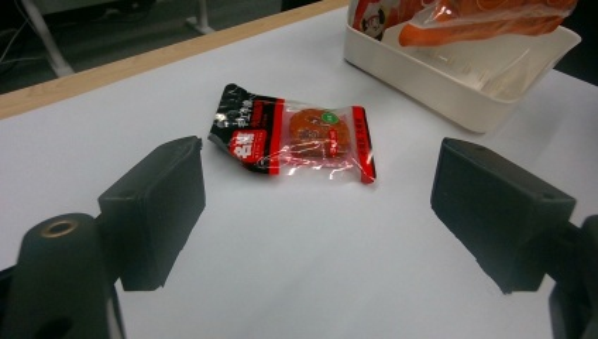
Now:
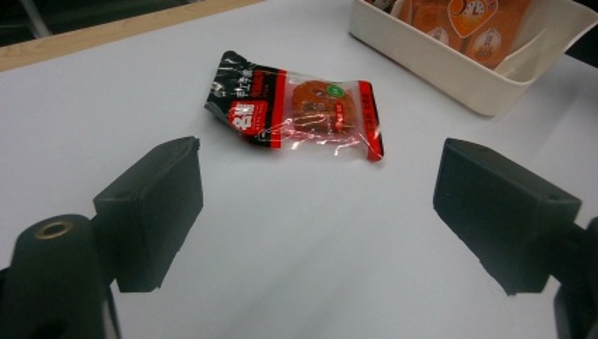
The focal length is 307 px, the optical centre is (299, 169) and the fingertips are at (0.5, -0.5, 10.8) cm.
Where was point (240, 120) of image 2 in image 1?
[240, 149]
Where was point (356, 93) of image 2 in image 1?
[350, 119]
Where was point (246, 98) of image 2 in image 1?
[246, 127]
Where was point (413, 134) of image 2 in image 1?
[406, 156]
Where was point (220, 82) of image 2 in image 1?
[223, 113]
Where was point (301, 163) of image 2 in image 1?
[298, 188]
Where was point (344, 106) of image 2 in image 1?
[338, 132]
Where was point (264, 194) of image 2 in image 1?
[263, 218]
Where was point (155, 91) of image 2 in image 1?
[163, 123]
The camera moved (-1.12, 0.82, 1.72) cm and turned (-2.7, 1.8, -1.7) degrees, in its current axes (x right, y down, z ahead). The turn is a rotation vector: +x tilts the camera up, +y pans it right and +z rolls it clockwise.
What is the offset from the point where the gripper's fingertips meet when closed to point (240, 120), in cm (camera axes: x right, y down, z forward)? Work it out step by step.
Match in image 1: (240, 149)
Lens distortion: small
Corrected for the turn = (240, 149) rotated by (2.7, -1.8, 1.7) degrees = (230, 132)
Disparity in y = 132 - 120 = 12 px
Pixels from centre = 132 - 169 = -37 px
Depth = (focal length * move down - pixels from centre * move ahead) / disparity = (307 * 0.82 - (-37) * 1.72) / 12 = (251.74 - (-63.64)) / 12 = 315.38 / 12 = 26.3 cm
Right of the camera = (x - centre x) * depth / focal length = (240 - 299) * 26.3 / 307 = -5.1 cm
Down from the camera = (y - centre y) * depth / focal length = (120 - 169) * 26.3 / 307 = -4.2 cm
From the fingertips = (right, down, depth) - fingertips = (-5.1, -4.2, 26.3) - (0.5, -0.5, 10.8) = (-5.6, -3.7, 15.5) cm
Between the fingers? no
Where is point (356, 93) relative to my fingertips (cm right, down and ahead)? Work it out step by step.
Match in image 1: (350, 119)
Lens distortion: small, but the parallax is too slight for a reliable depth
Estimated depth ~ 30.1 cm
Right of the camera = (x - centre x) * depth / focal length = (356 - 299) * 30.1 / 307 = 5.6 cm
Down from the camera = (y - centre y) * depth / focal length = (93 - 169) * 30.1 / 307 = -7.5 cm
From the fingertips = (right, down, depth) - fingertips = (5.6, -7.5, 30.1) - (0.5, -0.5, 10.8) = (5.1, -7.0, 19.3) cm
Between the fingers? no
